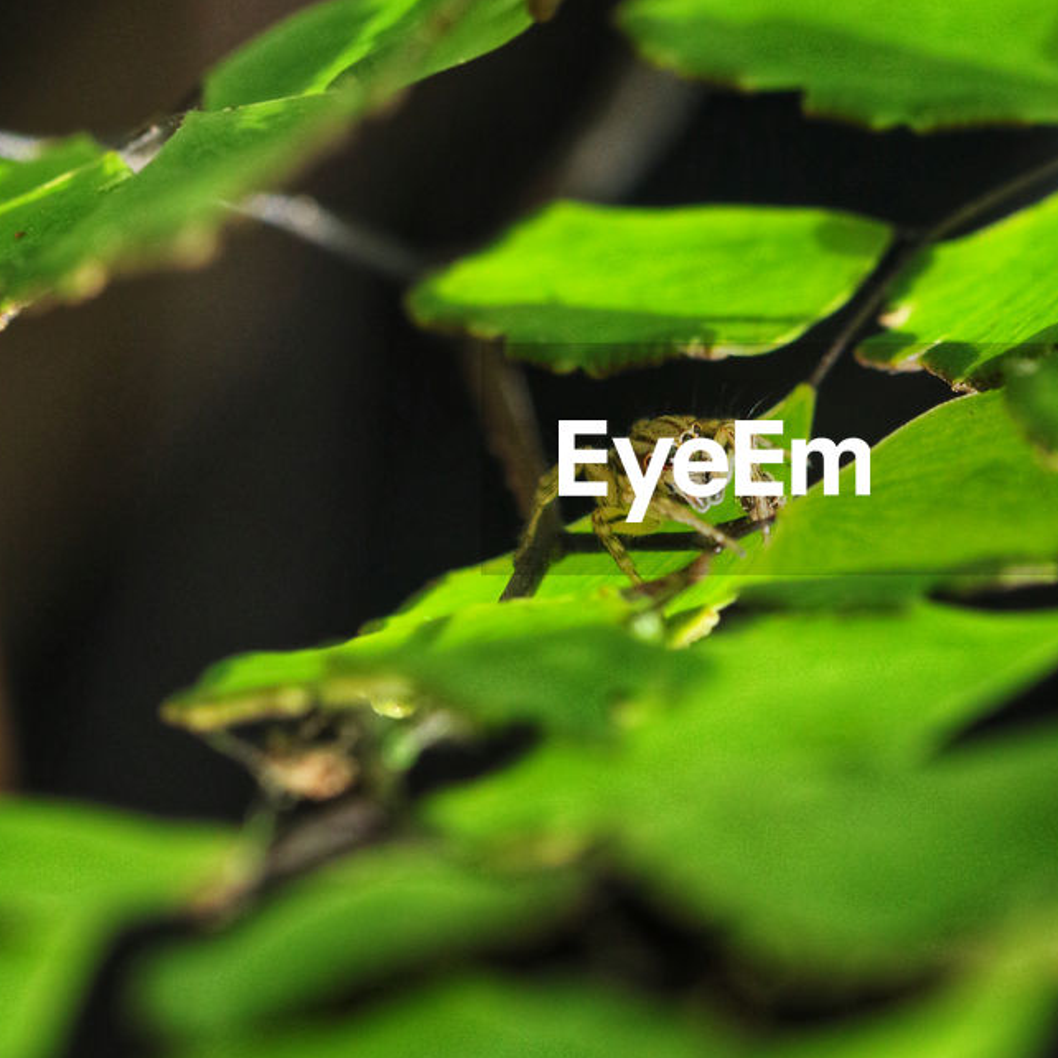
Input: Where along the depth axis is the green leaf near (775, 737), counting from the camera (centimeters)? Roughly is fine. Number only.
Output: 7
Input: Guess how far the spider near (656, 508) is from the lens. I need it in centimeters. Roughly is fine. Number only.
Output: 8
